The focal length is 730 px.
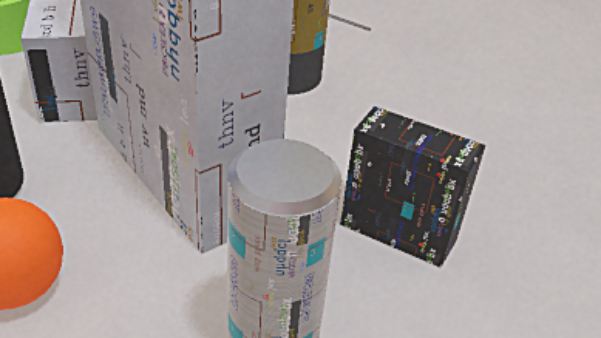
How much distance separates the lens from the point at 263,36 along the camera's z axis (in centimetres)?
39.8

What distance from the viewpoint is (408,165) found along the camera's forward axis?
0.45 metres

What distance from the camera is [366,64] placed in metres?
0.66

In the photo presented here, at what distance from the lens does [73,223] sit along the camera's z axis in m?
0.49

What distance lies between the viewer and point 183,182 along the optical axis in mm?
455

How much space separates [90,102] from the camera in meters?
0.56
